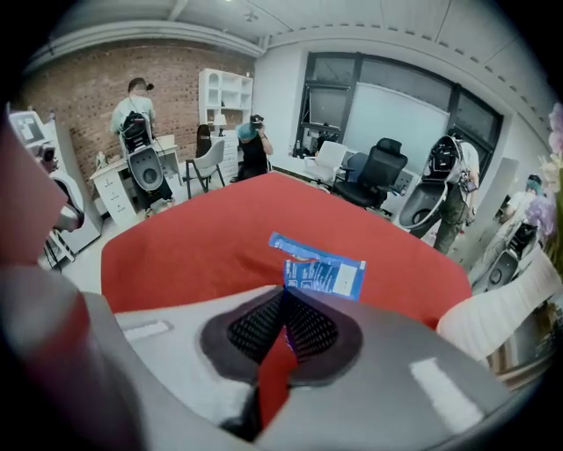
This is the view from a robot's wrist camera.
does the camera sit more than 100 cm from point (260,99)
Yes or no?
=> Yes.
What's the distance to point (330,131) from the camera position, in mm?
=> 2217 mm.
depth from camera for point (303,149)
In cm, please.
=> 265.9 cm.
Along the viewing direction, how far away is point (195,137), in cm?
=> 192.1 cm.
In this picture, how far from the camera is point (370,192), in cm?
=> 149.7 cm.
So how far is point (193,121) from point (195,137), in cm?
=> 30.3 cm.
